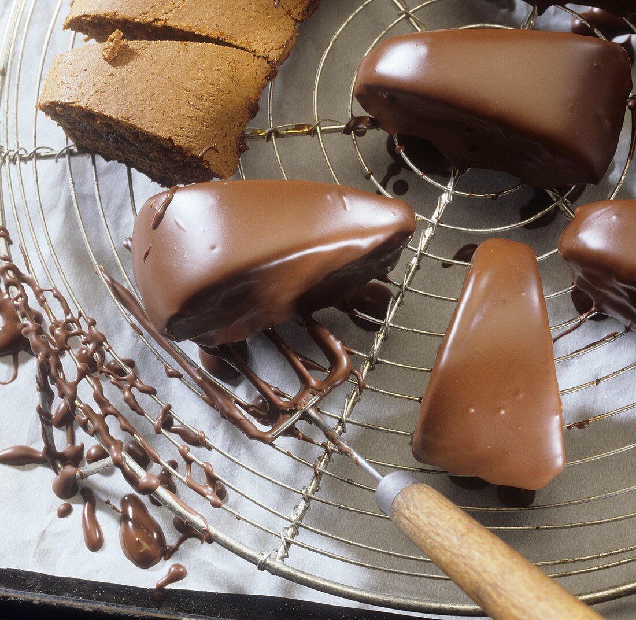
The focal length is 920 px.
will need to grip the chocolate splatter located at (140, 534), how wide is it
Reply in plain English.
To grasp the chocolate splatter located at (140, 534), the gripper must open about 1.1 centimetres.
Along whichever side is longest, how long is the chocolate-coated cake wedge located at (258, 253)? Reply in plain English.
The true length of the chocolate-coated cake wedge located at (258, 253), not its pixel size, is 6.7 centimetres.
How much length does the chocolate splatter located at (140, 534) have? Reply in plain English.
The estimate for the length of the chocolate splatter located at (140, 534) is 2.0 centimetres.
